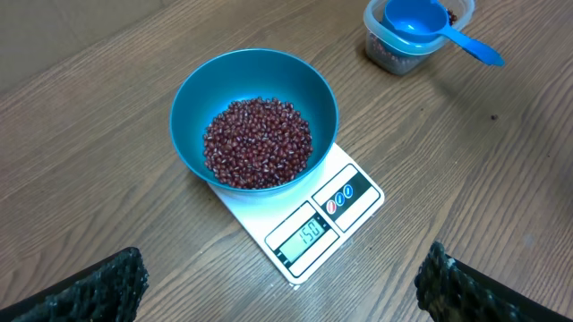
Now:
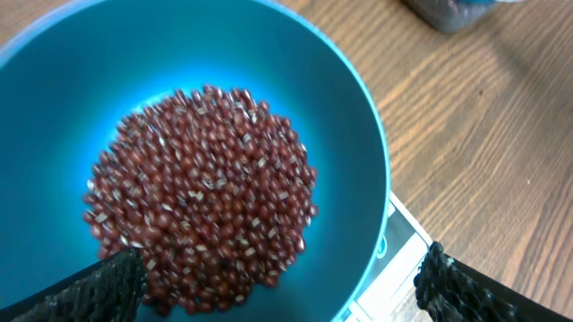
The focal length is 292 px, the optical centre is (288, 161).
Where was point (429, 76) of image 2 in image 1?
[386, 101]
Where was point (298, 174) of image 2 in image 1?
[298, 146]
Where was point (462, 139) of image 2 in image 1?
[408, 137]
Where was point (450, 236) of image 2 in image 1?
[400, 193]
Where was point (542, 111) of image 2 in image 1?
[466, 119]
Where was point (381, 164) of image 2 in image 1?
[332, 130]
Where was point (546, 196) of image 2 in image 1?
[469, 171]
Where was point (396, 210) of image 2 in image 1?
[358, 172]
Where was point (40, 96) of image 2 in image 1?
[186, 105]
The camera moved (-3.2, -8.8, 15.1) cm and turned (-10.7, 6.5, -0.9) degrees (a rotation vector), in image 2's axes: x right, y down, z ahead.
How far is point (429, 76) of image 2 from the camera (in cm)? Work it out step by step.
In image 1: (386, 101)
Lens distortion: small
Without the rotation = (386, 101) rotated by (10.7, -6.5, 0.9) degrees = (356, 45)
Shift in x = 356 − 429 = -73 px
Pixels from centre = 356 − 288 = 68 px
Depth = (focal length × move right − pixels from centre × move ahead) / shift = (292 × (-3.2) − 68 × 15.1) / (-73) = (-934.4 − 1026.8) / (-73) = -1961.2 / (-73) = 26.9 cm
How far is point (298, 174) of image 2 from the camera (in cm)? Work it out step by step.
In image 1: (298, 146)
Lens distortion: small
Without the rotation = (298, 146) rotated by (10.7, -6.5, 0.9) degrees = (265, 90)
Shift in y = 90 − 174 = -84 px
Pixels from centre = 90 − 161 = -71 px
Depth = (focal length × move down − pixels from centre × move ahead) / shift = (292 × (-8.8) − (-71) × 15.1) / (-84) = (-2569.6 − (-1072.1)) / (-84) = -1497.5 / (-84) = 17.8 cm
